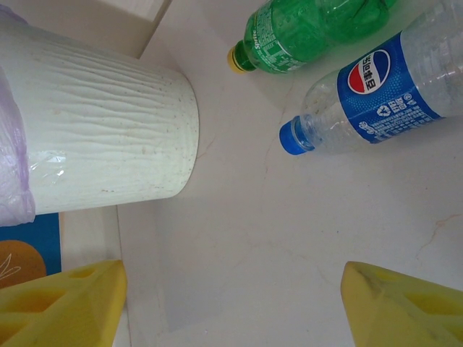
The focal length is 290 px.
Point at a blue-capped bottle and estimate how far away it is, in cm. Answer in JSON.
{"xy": [376, 94], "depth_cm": 16.2}
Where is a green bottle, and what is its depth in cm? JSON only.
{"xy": [311, 32], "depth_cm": 20.6}
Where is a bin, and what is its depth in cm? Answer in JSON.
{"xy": [108, 137], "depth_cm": 33.3}
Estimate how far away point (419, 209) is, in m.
0.19
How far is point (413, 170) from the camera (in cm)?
19.7
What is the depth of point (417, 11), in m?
0.20
